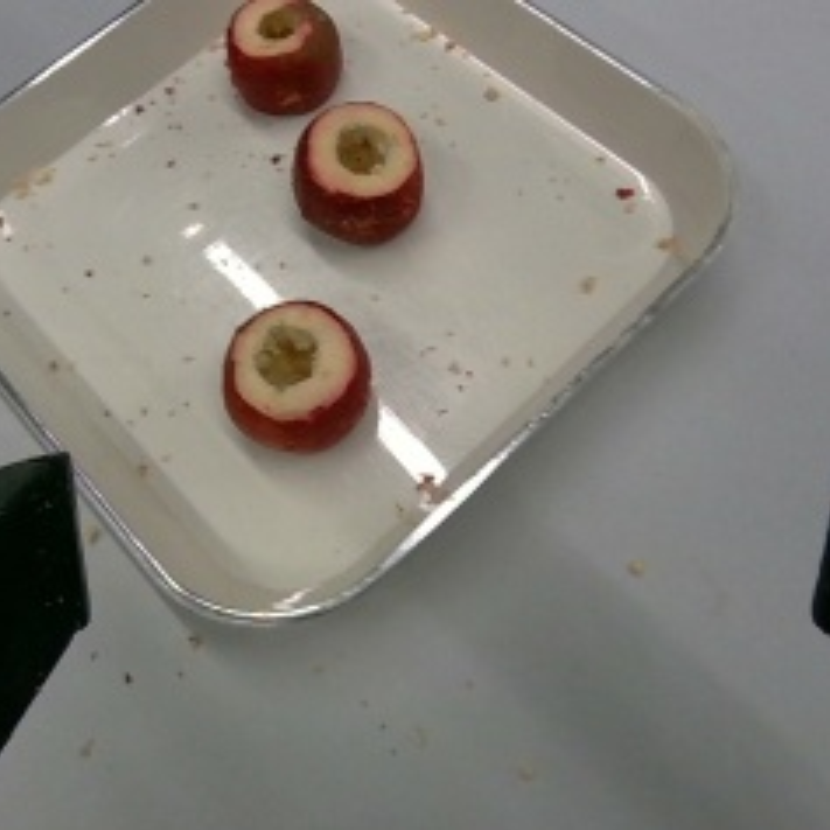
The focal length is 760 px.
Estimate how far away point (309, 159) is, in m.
0.165
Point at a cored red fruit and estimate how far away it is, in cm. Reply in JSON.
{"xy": [299, 369], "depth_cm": 15.4}
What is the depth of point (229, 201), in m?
0.189
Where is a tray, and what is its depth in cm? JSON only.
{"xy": [106, 236], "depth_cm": 18.9}
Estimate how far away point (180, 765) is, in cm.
14.6
